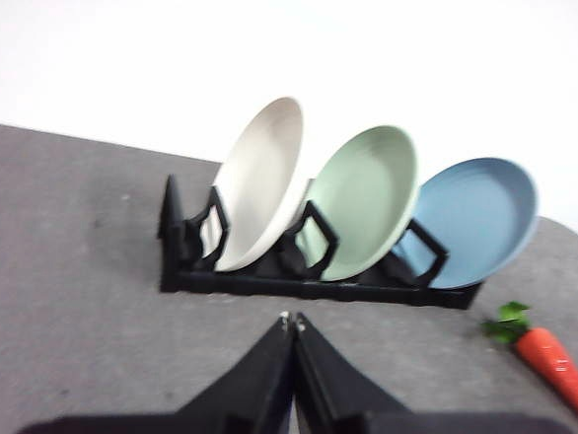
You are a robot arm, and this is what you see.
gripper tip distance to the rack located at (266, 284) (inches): 15
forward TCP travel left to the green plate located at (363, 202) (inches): 17
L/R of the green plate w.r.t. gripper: right
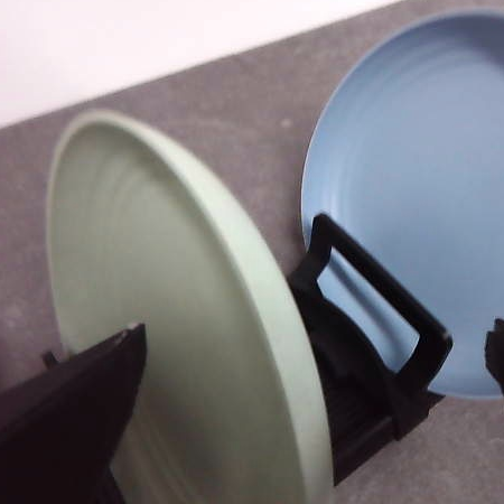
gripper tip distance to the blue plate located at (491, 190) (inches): 7
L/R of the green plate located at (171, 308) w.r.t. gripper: left
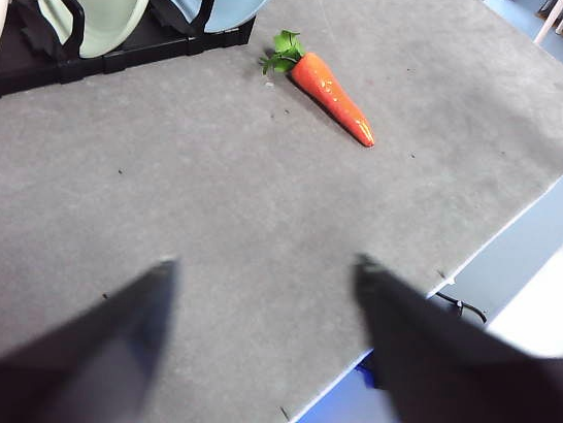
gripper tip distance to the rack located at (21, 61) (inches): 17
